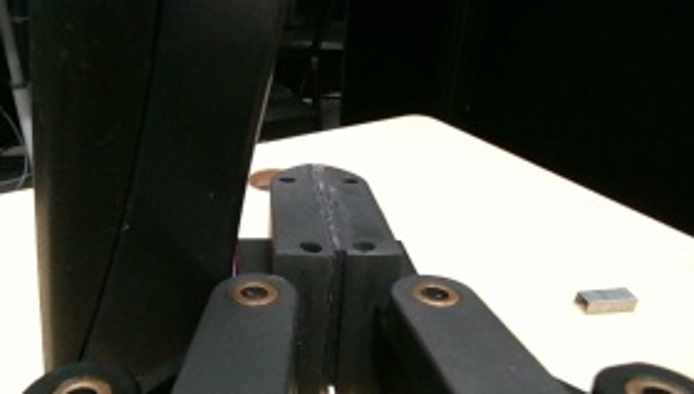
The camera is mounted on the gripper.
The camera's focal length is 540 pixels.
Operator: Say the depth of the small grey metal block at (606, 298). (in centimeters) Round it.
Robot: Its depth is about 37 cm.
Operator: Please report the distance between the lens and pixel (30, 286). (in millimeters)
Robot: Around 339 mm.
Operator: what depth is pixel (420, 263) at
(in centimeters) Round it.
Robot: Approximately 40 cm.
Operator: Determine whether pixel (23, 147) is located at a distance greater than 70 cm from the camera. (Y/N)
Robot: Y
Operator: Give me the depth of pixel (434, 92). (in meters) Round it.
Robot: Somewhere near 1.35 m.
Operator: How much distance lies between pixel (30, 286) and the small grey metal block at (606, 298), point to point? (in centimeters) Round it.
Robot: About 38 cm apart.
